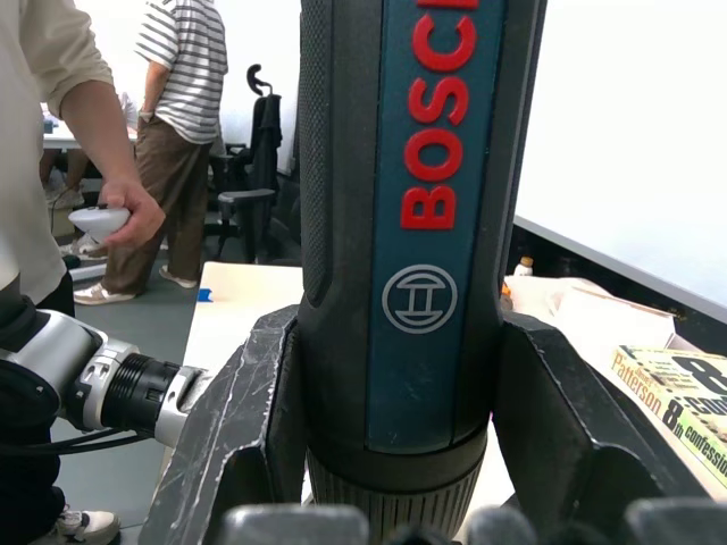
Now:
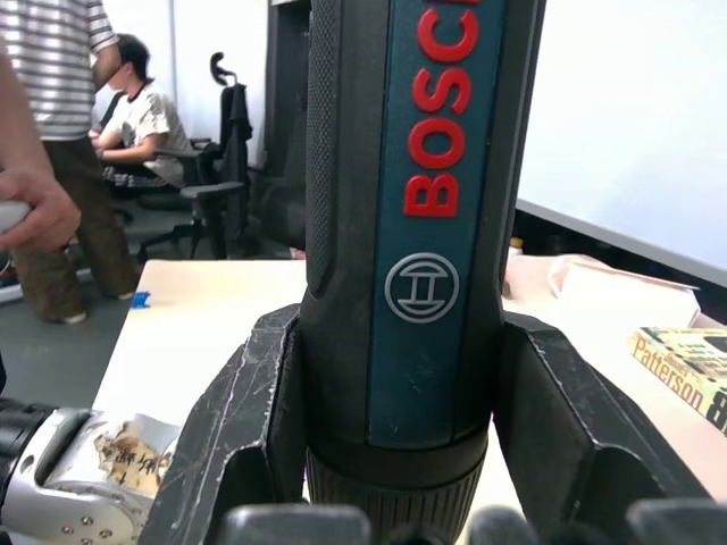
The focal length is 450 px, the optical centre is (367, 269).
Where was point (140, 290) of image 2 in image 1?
[203, 286]
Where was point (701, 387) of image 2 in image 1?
[660, 396]
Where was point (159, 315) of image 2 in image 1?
[218, 309]
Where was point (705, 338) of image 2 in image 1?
[673, 358]
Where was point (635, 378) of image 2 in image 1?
hidden
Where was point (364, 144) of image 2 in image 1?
moved
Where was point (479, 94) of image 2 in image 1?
on the gripper
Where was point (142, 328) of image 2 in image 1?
[208, 319]
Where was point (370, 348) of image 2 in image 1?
moved
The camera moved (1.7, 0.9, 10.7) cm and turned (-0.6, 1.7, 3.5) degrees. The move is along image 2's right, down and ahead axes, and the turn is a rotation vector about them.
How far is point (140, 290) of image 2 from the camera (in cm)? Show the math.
In image 1: (203, 286)
Lens distortion: small
Corrected for the turn = (203, 286) rotated by (0.6, -1.7, -3.5) degrees = (189, 292)
Parallax in x = 189 - 140 = 49 px
Pixels from centre = 189 - 367 = -178 px
Depth = (focal length * move right - pixels from centre * move ahead) / parallax = (450 * 1.7 - (-178) * 10.7) / 49 = (765 - (-1904.6)) / 49 = 2669.6 / 49 = 54.5 cm
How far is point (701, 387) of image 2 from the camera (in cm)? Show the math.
In image 1: (660, 396)
Lens distortion: small
Corrected for the turn = (660, 396) rotated by (0.6, -1.7, -3.5) degrees = (647, 371)
Parallax in x = 647 - 701 = -54 px
Pixels from centre = 647 - 367 = 280 px
Depth = (focal length * move right - pixels from centre * move ahead) / parallax = (450 * 1.7 - 280 * 10.7) / (-54) = (765 - 2996) / (-54) = -2231 / (-54) = 41.3 cm
